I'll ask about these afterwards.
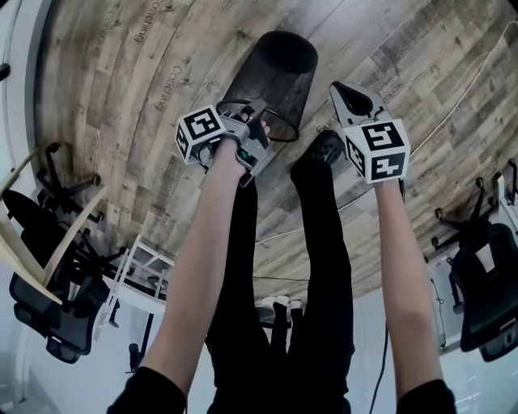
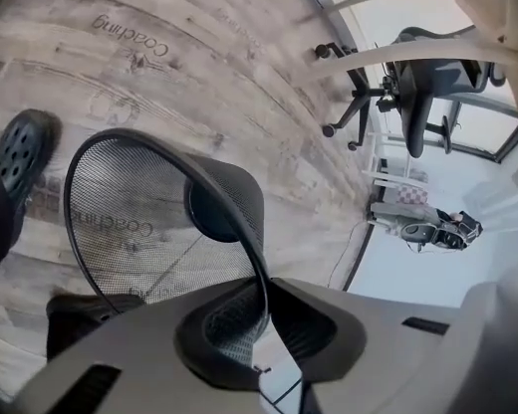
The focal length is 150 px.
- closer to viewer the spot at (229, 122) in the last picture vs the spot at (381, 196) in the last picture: The spot at (229, 122) in the last picture.
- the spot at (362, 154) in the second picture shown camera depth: 1169 millimetres.
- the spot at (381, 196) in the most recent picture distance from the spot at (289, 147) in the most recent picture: 2806 millimetres.
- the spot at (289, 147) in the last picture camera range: 539 millimetres.
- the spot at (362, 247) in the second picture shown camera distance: 2447 millimetres.
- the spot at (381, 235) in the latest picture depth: 2239 millimetres.
